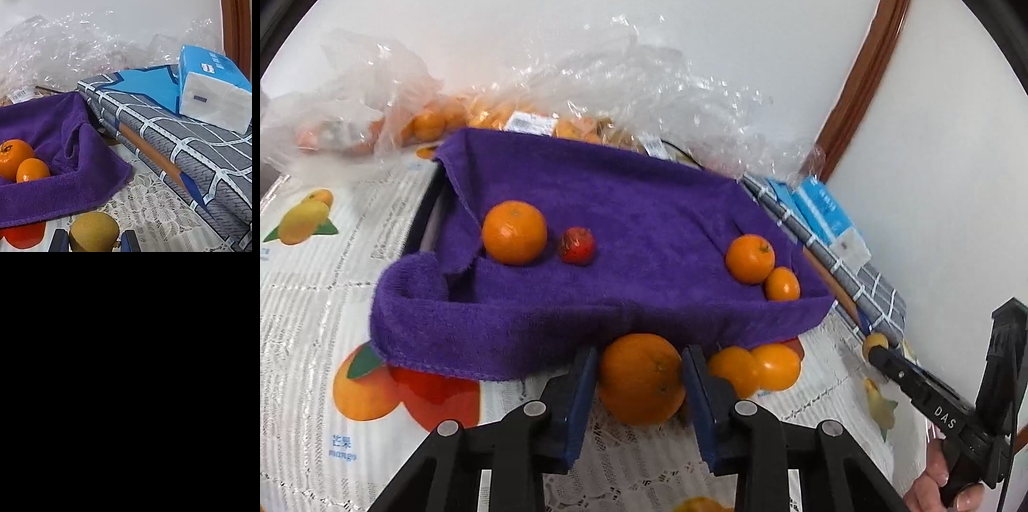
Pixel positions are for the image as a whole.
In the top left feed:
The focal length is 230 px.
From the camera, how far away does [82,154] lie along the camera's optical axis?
0.203 meters

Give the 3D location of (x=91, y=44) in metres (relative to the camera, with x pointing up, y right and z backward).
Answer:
(0.167, -0.064, -0.452)

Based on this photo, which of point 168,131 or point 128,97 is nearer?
point 168,131

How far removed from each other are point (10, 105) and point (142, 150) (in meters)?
0.233

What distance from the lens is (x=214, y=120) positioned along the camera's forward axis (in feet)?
0.858

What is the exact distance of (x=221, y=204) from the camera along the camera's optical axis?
0.498 ft

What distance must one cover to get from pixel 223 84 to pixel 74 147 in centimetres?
17.2

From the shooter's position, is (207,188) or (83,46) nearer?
(207,188)

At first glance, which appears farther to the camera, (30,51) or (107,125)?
(30,51)

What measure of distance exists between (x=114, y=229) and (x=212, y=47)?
1.808ft

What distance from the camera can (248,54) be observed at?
51.3 centimetres

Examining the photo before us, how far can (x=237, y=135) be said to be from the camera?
0.258m

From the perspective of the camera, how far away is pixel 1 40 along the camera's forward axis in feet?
1.403

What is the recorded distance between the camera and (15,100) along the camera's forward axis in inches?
14.68

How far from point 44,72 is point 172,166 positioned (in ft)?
1.051

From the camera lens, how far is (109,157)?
0.225 meters

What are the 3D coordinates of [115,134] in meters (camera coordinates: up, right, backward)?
(-0.011, -0.013, -0.276)
